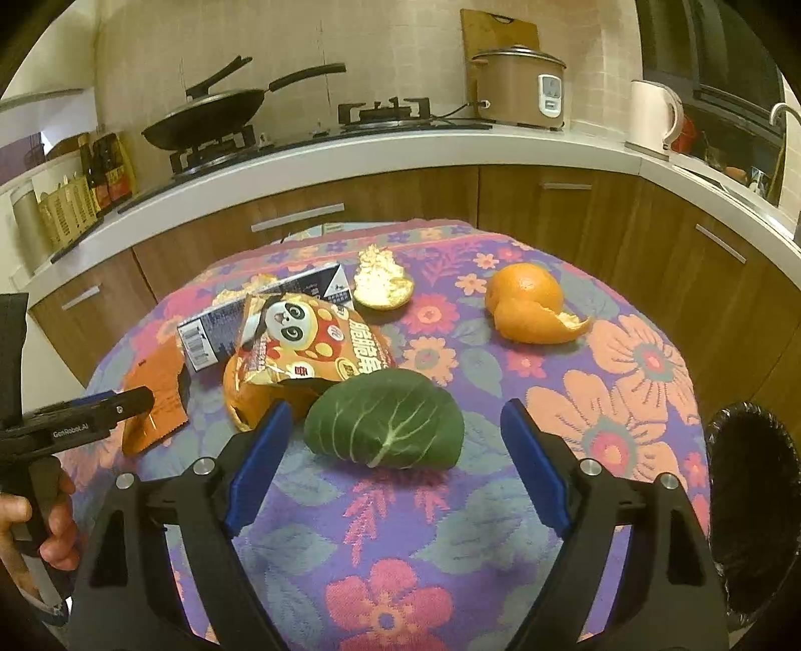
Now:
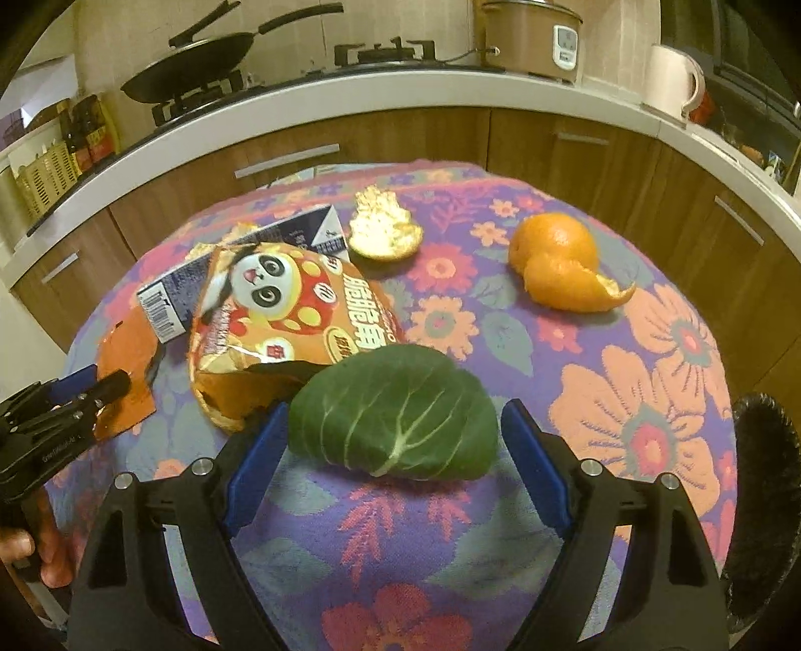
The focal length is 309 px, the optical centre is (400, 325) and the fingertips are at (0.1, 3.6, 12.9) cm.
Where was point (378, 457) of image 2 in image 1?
[375, 447]
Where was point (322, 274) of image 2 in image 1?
[333, 318]
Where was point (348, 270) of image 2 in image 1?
[353, 316]
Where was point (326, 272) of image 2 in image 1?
[336, 317]
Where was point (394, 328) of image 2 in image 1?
[389, 361]
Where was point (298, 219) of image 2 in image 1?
[312, 274]
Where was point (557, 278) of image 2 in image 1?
[522, 318]
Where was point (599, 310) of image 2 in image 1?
[560, 342]
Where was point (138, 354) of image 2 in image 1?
[163, 382]
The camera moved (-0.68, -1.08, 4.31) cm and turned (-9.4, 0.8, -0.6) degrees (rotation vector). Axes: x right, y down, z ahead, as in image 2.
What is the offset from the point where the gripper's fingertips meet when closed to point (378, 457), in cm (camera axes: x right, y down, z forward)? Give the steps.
Match in image 1: (375, 447)
Lens distortion: small
With the camera's turn undone = (375, 447) rotated by (9.4, -0.8, 0.6) degrees = (371, 391)
Parallax in y = 391 - 457 = -66 px
Pixels from centre = 391 - 325 = 66 px
Depth = (focal length × move down - pixels from centre × move ahead) / parallax = (309 × (-1.08) - 66 × 4.31) / (-66) = (-333.72 - 284.46) / (-66) = -618.18 / (-66) = 9.4 cm
Right of the camera ≈ -0.7 cm
Down from the camera ≈ 4.3 cm
From the fingertips = (right, down, depth) - fingertips = (-0.7, 4.3, 9.4) - (0.1, 3.6, 12.9) = (-0.8, 0.7, -3.5) cm
Between the fingers? maybe
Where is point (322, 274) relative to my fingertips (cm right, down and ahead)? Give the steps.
Match in image 1: (333, 318)
Lens distortion: small
With the camera's turn undone = (333, 318) rotated by (9.4, -0.8, 0.6) degrees = (328, 266)
Parallax in y = 266 - 274 = -8 px, too small to triangulate
Depth ≈ 14.4 cm
Right of the camera = (x - centre x) × depth / focal length = (322 - 400) × 14.4 / 309 = -3.6 cm
Down from the camera = (y - centre y) × depth / focal length = (274 - 325) × 14.4 / 309 = -2.4 cm
From the fingertips = (right, down, depth) - fingertips = (-3.6, -2.4, 14.4) - (0.1, 3.6, 12.9) = (-3.7, -6.0, 1.5) cm
Between the fingers? no
